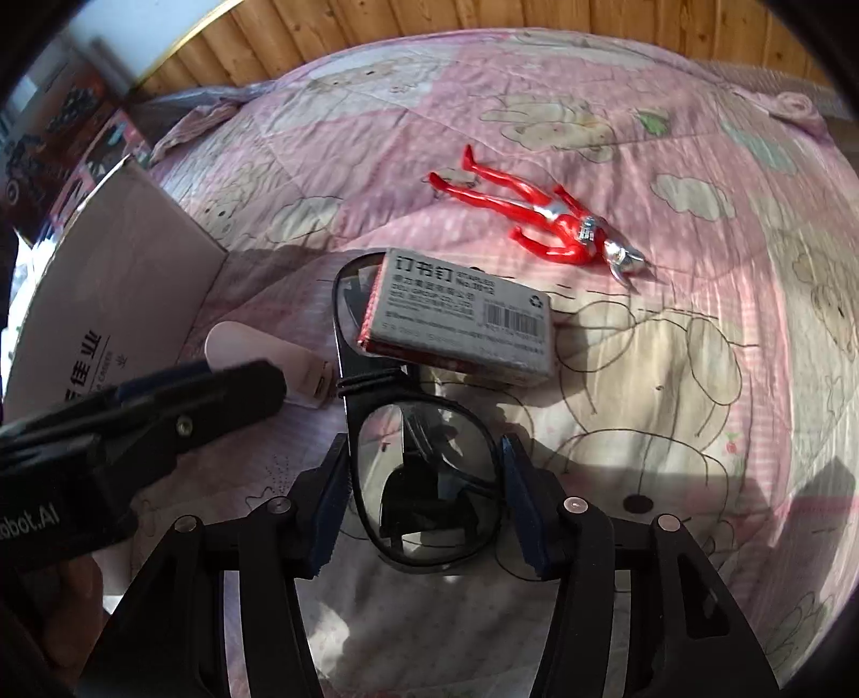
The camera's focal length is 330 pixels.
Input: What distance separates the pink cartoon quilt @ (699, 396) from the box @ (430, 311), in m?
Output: approximately 0.121m
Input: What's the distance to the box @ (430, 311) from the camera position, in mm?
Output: approximately 109mm
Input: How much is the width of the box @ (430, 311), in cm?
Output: approximately 3.8cm
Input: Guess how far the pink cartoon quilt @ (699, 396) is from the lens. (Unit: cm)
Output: approximately 10.6cm
